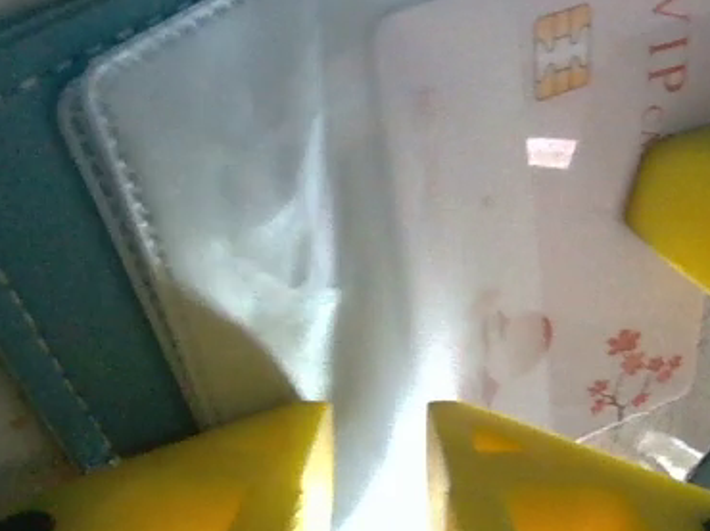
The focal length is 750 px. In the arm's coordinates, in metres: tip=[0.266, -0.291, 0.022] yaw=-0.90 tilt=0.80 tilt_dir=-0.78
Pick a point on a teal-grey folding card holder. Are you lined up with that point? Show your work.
Teal-grey folding card holder: pixel (2, 152)
Going straight down, the gripper lands at: (356, 425)
Offset right in the image ≈ -0.033 m
Offset up in the image ≈ 0.044 m
Image right, in the arm's axes = (cos(yaw), sin(yaw)) = (cos(-0.90), sin(-0.90)) = (0.622, -0.783)
Image up, in the arm's axes = (-sin(yaw), cos(yaw)) = (0.783, 0.622)
Move = offset right × image right + offset up × image up = -0.033 × (0.622, -0.783) + 0.044 × (0.783, 0.622) = (0.014, 0.053) m
Goal = tip + move = (0.266, -0.291) + (0.014, 0.053) = (0.280, -0.238) m
Length of the move = √(0.014² + 0.053²) = 0.055 m
Lined up (within 0.02 m)? 0.055 ≥ 0.02, so no
